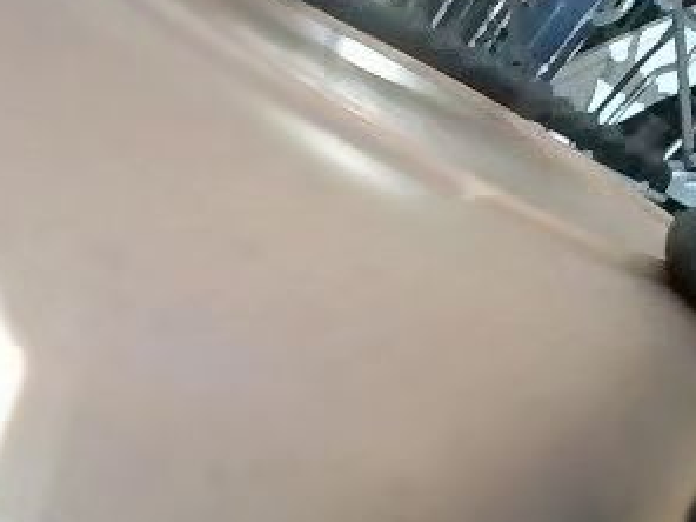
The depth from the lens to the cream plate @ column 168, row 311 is 3.3 in.
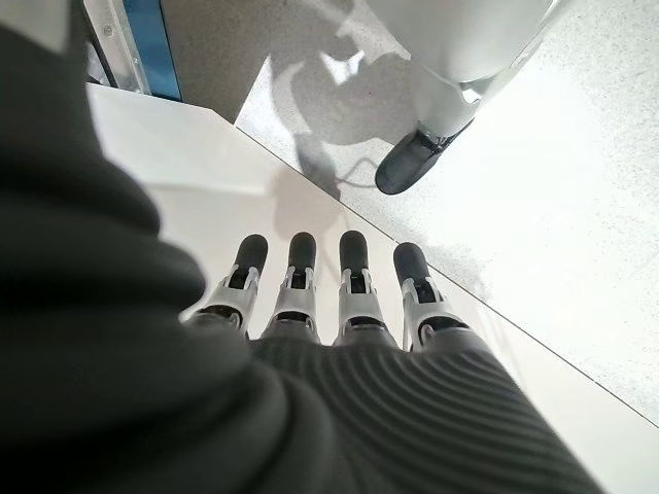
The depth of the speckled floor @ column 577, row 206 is 17.8 in.
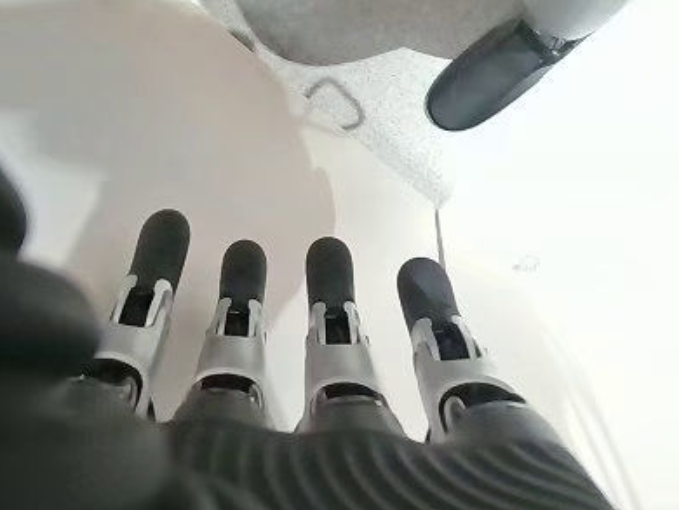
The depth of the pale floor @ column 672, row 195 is 21.5 in.
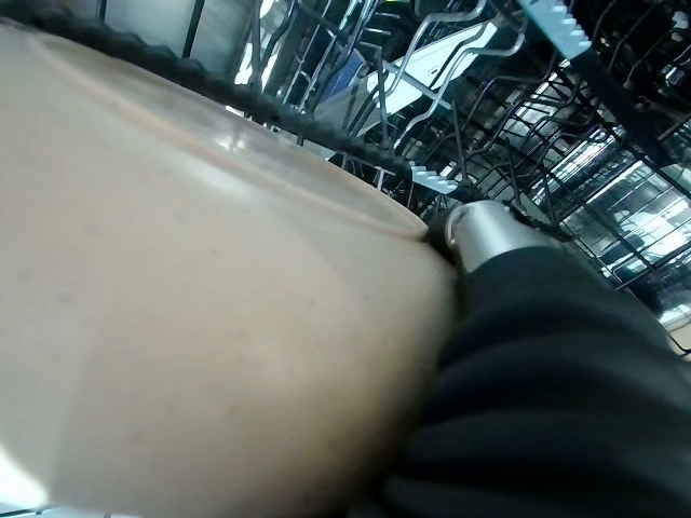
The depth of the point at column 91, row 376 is 1.9 in.
